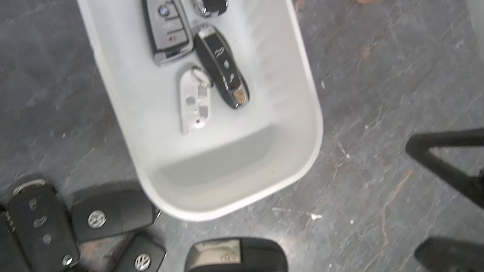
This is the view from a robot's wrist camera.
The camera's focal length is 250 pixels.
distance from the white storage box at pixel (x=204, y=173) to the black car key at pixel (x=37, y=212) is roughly 5.4 in
